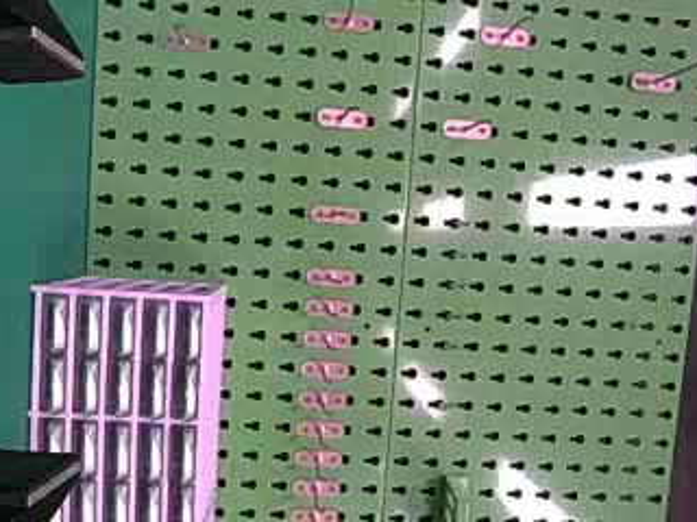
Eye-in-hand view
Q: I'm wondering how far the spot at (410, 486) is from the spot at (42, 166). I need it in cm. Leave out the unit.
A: 72.9
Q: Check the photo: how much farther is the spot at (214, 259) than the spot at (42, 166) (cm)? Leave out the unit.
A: 16.3
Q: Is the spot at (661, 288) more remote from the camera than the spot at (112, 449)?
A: yes
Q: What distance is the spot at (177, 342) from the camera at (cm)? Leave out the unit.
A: 58.6
